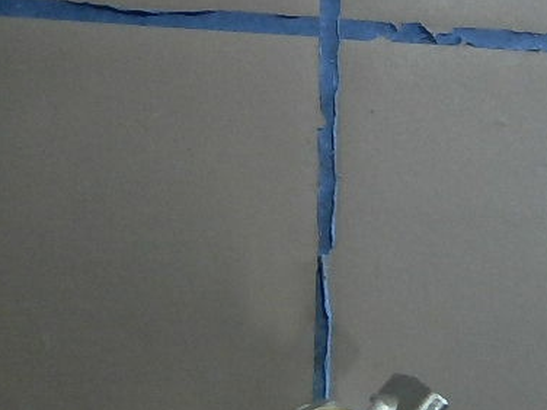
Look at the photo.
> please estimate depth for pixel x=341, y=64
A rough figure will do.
31 cm.
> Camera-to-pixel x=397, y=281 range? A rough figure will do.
29 cm.
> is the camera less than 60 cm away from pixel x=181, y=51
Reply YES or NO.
YES.
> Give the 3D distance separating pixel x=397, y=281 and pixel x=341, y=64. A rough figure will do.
10 cm.
